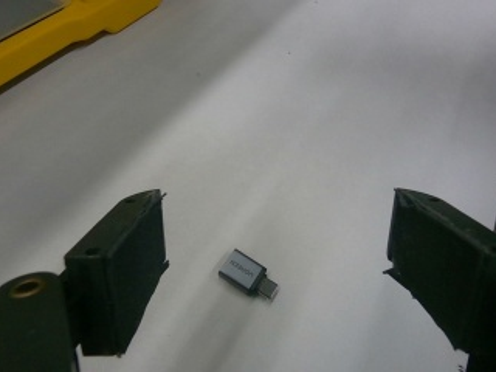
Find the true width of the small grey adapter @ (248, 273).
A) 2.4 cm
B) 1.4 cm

B

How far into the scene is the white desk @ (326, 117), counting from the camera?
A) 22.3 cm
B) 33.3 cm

A

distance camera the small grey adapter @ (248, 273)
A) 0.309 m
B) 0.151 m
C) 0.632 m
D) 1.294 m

B

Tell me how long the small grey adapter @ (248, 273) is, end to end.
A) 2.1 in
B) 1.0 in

B

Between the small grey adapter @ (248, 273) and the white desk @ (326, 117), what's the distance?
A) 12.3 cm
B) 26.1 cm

A

